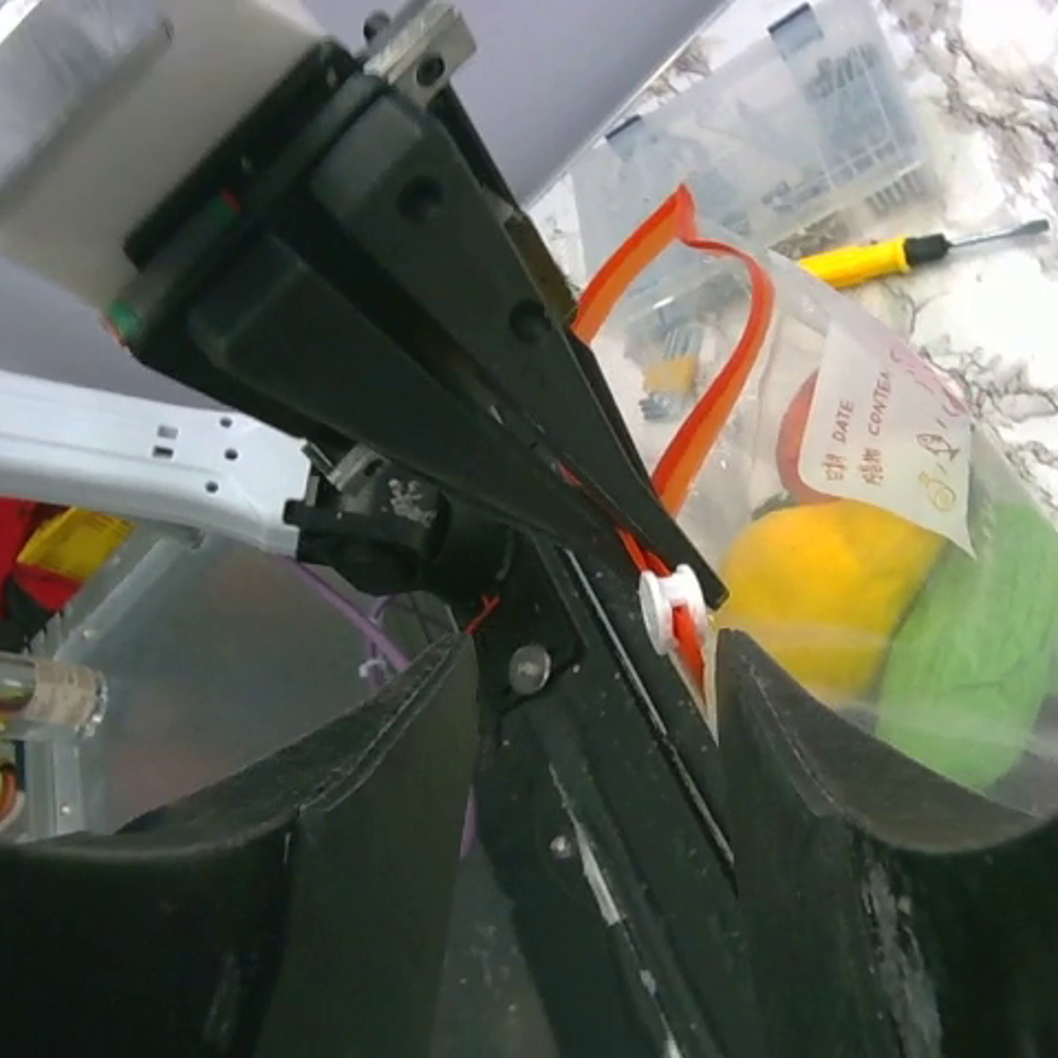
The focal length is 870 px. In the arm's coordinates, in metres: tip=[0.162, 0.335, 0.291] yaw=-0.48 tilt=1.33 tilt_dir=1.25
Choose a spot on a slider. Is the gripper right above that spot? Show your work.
Slider: at (675, 596)
Where the gripper would land: (966, 797)
Gap right in the image ≈ -0.006 m
Gap up in the image ≈ 0.022 m
Image right, in the arm's axes = (cos(yaw), sin(yaw)) = (cos(-0.48), sin(-0.48)) = (0.887, -0.462)
Image up, in the arm's axes = (-sin(yaw), cos(yaw)) = (0.462, 0.887)
Move = gap right × image right + gap up × image up = -0.006 × (0.887, -0.462) + 0.022 × (0.462, 0.887) = (0.005, 0.022) m
Target = tip + move = (0.162, 0.335) + (0.005, 0.022) = (0.167, 0.357) m
Distance to move = √(0.005² + 0.022²) = 0.023 m
Lined up (within 0.02 m)? 0.023 ≥ 0.02, so no
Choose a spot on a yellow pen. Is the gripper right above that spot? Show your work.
Yellow pen: at (891, 258)
Where the gripper would land: (966, 797)
Gap right in the image ≈ 0.010 m (measured in the arm's xy plane; from this camera angle, the point appears left of the landing spot)
Gap up in the image ≈ 0.266 m
Image right, in the arm's axes = (cos(yaw), sin(yaw)) = (cos(-0.48), sin(-0.48)) = (0.887, -0.462)
Image up, in the arm's axes = (-sin(yaw), cos(yaw)) = (0.462, 0.887)
Move = gap right × image right + gap up × image up = 0.010 × (0.887, -0.462) + 0.266 × (0.462, 0.887) = (0.132, 0.231) m
Target = tip + move = (0.162, 0.335) + (0.132, 0.231) = (0.294, 0.566) m
Distance to move = √(0.132² + 0.231²) = 0.266 m
Lined up (within 0.02 m)? 0.266 ≥ 0.02, so no
